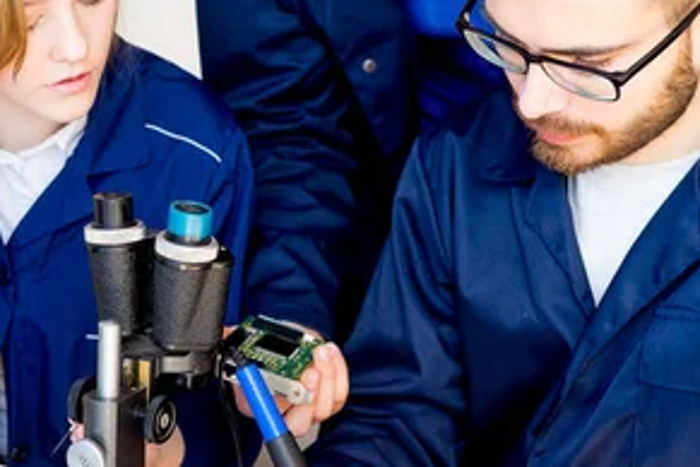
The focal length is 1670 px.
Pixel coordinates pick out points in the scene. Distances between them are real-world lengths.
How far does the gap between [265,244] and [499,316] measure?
1.41ft

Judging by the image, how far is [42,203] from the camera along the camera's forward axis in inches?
75.2

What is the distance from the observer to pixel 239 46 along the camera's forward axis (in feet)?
7.16

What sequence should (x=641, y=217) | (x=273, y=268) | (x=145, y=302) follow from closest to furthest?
(x=145, y=302) < (x=641, y=217) < (x=273, y=268)

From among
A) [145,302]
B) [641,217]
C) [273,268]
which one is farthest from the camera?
[273,268]

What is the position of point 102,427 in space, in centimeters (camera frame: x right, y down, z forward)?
(-20, 16, 138)

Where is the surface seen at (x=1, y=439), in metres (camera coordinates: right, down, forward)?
(-0.42, 0.25, 2.01)

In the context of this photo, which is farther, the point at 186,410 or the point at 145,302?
the point at 186,410

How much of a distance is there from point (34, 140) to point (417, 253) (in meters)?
0.51

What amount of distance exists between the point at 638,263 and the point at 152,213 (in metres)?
0.60

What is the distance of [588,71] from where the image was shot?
156 cm

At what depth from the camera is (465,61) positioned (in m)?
2.13

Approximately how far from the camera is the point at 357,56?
7.00 ft

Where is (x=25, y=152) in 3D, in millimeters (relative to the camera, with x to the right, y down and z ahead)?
(-388, -96, 1980)

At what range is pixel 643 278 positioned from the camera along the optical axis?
1.63m

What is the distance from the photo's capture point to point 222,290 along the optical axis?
4.60ft

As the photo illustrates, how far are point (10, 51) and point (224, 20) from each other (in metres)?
0.43

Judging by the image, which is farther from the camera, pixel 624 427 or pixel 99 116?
pixel 99 116

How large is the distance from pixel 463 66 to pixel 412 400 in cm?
53

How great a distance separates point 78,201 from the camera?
1910 millimetres

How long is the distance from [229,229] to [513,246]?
40cm

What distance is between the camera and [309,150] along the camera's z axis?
220 centimetres

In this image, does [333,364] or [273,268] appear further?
[273,268]
